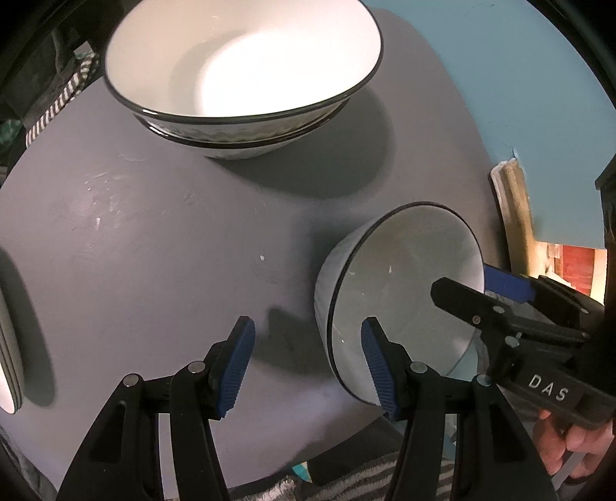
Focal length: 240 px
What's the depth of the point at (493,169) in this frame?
176 millimetres

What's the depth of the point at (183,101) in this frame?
99 millimetres

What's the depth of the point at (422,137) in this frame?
155 millimetres

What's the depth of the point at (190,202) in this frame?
117 millimetres

